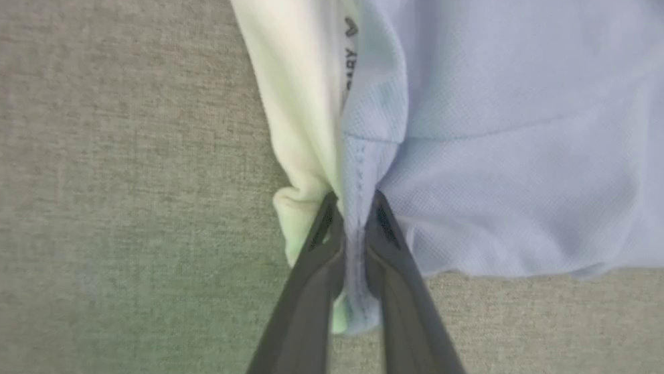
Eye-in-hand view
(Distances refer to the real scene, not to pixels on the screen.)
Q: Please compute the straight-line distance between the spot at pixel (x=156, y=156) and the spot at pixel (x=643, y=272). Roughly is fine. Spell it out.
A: Eighteen centimetres
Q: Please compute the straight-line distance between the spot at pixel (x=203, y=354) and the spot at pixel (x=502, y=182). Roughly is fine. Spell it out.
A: Eleven centimetres
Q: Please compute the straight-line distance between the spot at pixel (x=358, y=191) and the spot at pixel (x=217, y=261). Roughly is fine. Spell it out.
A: Five centimetres
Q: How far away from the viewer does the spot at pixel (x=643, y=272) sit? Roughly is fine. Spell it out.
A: Twelve centimetres
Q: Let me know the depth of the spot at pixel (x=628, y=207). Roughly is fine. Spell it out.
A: Eleven centimetres
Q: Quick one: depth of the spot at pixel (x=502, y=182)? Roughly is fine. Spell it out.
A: Ten centimetres
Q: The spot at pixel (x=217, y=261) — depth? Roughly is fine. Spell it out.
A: Ten centimetres
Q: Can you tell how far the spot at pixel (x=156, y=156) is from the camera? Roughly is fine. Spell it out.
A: Nine centimetres
